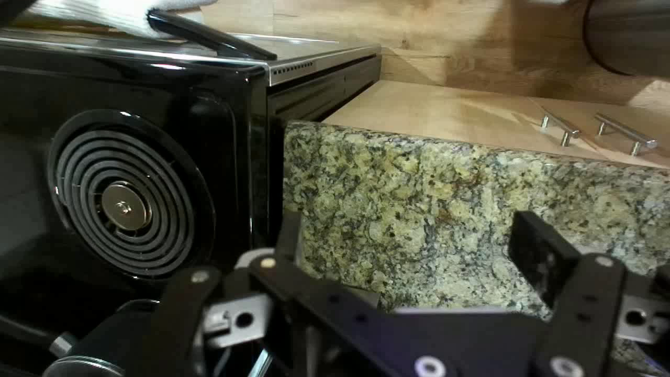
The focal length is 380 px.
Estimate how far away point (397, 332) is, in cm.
7.8
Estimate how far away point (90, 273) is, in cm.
50.9
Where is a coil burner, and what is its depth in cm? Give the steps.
Position in the image: (126, 204)
Edges: (90, 131), (164, 274)
Span in pixels = sqrt((164 - 90)**2 + (274 - 131)**2) = 161 px
True span ~ 18.7 cm
Depth = focal length * true span / span in pixels = 380 * 18.7 / 161 = 44.1 cm
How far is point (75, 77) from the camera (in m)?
0.407
